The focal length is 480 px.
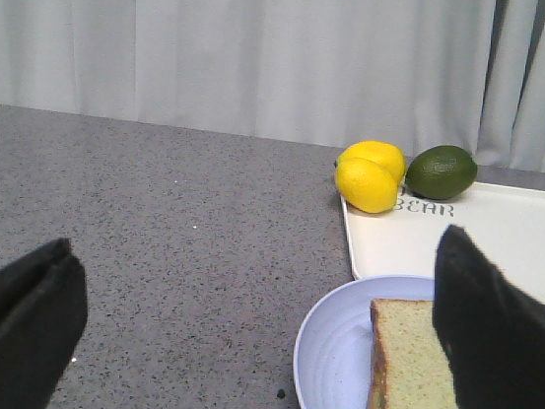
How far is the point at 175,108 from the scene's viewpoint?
2.385ft

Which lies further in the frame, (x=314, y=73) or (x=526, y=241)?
(x=314, y=73)

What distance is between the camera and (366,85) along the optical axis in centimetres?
70.5

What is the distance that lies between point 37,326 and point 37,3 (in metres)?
0.715

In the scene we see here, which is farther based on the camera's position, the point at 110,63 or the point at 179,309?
the point at 110,63

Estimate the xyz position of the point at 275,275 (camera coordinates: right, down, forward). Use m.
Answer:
(0.003, 0.065, 0.452)

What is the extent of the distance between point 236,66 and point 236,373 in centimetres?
47.0

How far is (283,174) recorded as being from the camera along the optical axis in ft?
2.108

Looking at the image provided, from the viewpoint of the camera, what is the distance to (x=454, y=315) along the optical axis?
0.307 ft

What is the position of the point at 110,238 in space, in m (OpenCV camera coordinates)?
(-0.157, 0.032, 0.475)

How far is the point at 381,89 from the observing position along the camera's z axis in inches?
27.86

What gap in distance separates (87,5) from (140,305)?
46.3cm

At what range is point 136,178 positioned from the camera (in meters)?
0.584

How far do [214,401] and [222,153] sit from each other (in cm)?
40.6

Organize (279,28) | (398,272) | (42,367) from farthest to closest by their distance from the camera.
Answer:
(279,28)
(398,272)
(42,367)

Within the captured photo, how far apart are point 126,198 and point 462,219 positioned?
393 mm

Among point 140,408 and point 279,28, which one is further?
point 279,28

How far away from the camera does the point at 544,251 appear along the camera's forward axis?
540 millimetres

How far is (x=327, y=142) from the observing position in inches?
29.69

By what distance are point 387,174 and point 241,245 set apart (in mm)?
189

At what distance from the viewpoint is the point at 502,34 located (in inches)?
25.62

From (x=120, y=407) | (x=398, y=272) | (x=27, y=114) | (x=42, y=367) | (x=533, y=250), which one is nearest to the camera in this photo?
(x=42, y=367)

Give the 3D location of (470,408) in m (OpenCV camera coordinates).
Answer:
(0.035, 0.036, 0.089)
